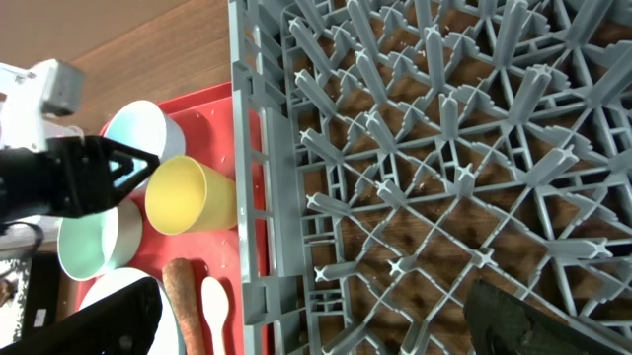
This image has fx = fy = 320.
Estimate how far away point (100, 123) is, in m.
0.515
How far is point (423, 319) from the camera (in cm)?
26.9
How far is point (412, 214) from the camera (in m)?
0.290
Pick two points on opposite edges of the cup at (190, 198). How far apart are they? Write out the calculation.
Actual size: about 7.0 cm
Endpoints: (188, 156), (192, 231)
Size in pixels = sqrt((192 - 188)^2 + (231 - 156)^2) = 75 px
